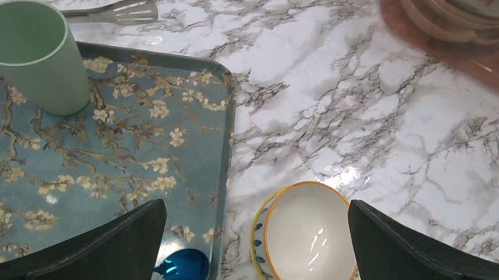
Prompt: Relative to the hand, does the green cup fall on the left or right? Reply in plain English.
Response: Compared with the jaws, the green cup is off to the left.

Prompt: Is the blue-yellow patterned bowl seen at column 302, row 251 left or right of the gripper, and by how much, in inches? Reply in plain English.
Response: Lining my fingers up with the blue-yellow patterned bowl takes a sideways move of 1.7 inches right.

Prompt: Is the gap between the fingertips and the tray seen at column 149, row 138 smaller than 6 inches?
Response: No.

